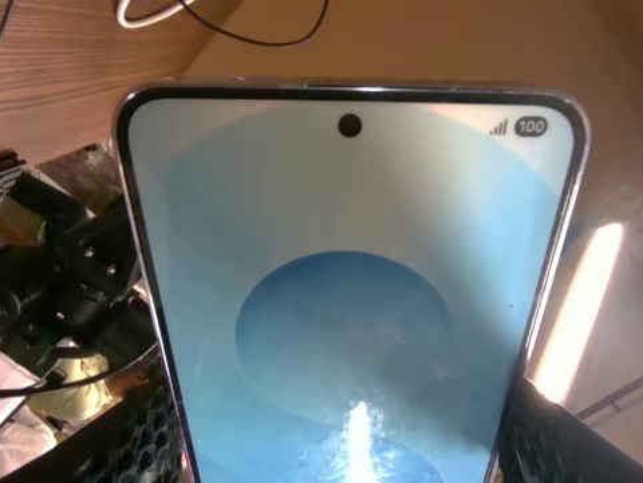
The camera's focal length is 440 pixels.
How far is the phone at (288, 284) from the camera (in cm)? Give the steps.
True size ≈ 6.6 cm
Edge pixels: (149, 284), (547, 284)
Size in the image = 547 - 149 = 398 px
Distance = focal length × true size / size in the image = 440 × 6.6 / 398 = 7.3 cm
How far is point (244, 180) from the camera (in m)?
0.065
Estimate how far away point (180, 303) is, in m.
0.073
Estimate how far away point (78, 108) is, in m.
0.597
